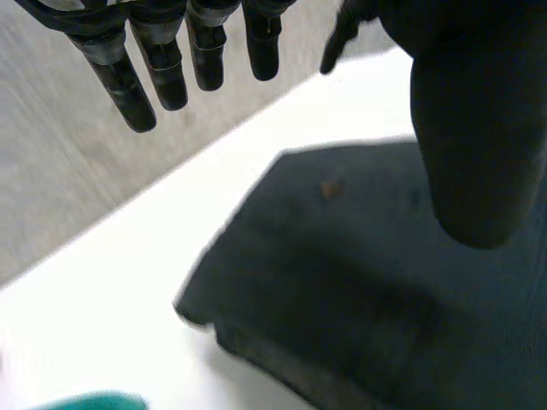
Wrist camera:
Input: Which is at less depth: pixel column 40, row 122 or pixel column 172, row 251?
A. pixel column 172, row 251 B. pixel column 40, row 122
Output: A.
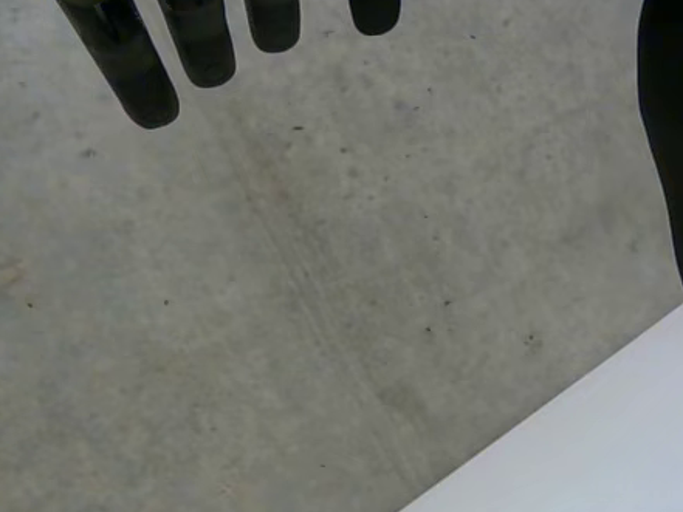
Input: Which is at less depth: pixel column 129, row 348 or pixel column 629, row 277?
A. pixel column 129, row 348 B. pixel column 629, row 277
Output: A.
